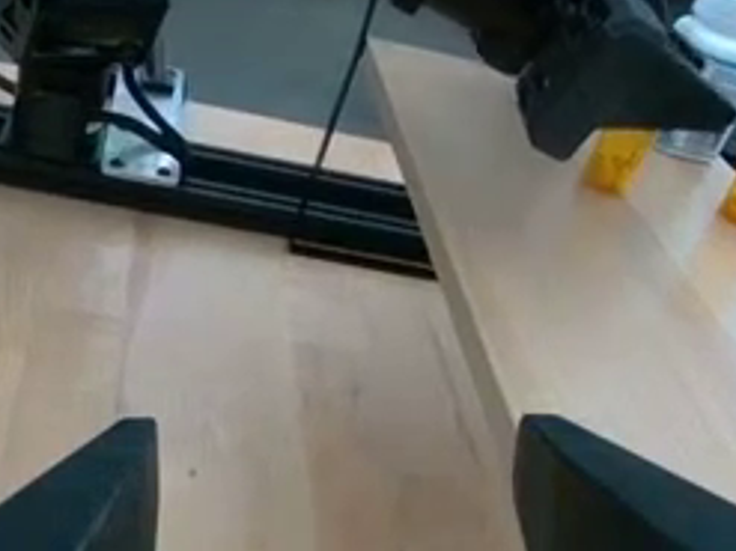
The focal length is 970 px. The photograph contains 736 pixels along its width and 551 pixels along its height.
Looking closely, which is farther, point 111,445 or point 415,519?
point 415,519

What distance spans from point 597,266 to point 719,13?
19.0 cm

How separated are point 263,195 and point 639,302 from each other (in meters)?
0.317

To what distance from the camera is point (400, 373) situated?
54.7cm

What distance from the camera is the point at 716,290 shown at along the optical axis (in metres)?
0.405

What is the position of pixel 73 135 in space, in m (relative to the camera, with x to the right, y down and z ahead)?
(-0.183, -0.086, 0.577)

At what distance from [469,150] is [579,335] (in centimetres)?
14.0

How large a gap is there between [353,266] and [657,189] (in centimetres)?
21.2

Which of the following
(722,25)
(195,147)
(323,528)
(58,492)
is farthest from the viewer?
(195,147)

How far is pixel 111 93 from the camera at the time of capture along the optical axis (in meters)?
0.610

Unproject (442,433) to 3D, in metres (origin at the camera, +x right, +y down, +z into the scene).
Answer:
(0.037, 0.083, 0.512)

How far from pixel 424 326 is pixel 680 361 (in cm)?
26.0

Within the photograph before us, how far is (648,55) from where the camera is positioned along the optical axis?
1.218ft

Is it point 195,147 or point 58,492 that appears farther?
point 195,147

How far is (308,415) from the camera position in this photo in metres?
0.489

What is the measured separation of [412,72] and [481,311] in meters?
0.221

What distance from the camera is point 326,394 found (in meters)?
0.507

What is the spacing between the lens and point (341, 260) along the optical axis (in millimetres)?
631

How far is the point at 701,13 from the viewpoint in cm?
51.0

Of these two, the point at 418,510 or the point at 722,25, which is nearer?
the point at 418,510

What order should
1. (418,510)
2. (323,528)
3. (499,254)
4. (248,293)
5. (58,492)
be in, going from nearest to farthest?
(58,492) < (499,254) < (323,528) < (418,510) < (248,293)

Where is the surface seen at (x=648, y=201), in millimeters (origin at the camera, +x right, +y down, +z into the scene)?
(127, -34, 463)

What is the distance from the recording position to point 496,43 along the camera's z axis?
0.398m
